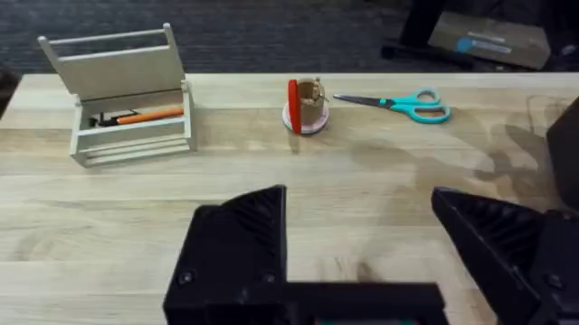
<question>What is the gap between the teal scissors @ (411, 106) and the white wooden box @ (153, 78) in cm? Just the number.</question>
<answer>25.0</answer>
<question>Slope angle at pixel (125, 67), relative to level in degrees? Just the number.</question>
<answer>82</answer>
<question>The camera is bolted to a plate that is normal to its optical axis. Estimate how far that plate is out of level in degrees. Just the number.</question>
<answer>31</answer>
